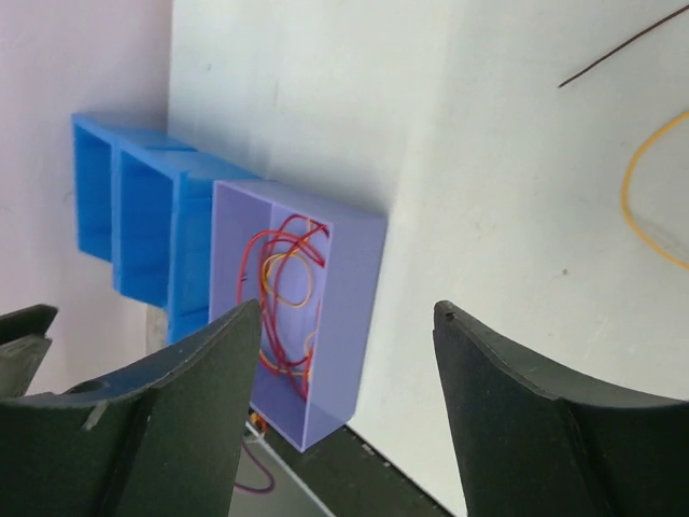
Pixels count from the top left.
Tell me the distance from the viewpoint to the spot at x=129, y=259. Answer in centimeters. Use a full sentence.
The spot at x=129, y=259 is at a depth of 53.7 centimeters.

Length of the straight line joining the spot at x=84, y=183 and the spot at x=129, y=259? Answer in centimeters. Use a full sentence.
Measured in 3D, the distance from the spot at x=84, y=183 to the spot at x=129, y=259 is 16.5 centimeters.

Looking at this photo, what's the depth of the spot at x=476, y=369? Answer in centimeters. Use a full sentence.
The distance between the lens and the spot at x=476, y=369 is 10.0 centimeters.

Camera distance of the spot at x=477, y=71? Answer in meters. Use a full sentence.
Measured from the camera, the spot at x=477, y=71 is 0.304 meters away.

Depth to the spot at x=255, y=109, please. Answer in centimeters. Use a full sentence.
Along the camera's viewing axis, the spot at x=255, y=109 is 47.9 centimeters out.

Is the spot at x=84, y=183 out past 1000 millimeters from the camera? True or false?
false

